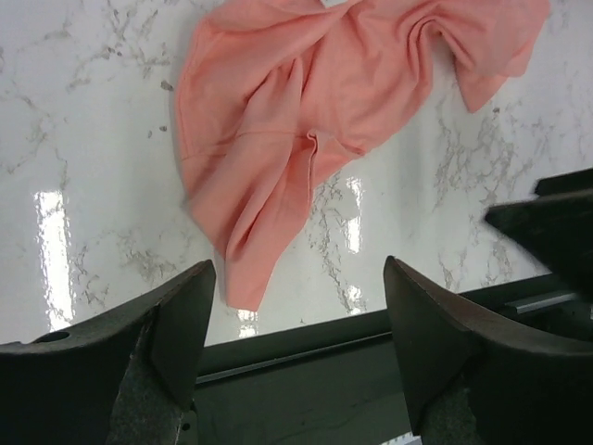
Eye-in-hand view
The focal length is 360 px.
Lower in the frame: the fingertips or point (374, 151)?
the fingertips
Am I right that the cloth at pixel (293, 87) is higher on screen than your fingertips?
yes
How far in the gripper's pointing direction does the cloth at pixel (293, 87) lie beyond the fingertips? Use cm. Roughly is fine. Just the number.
20
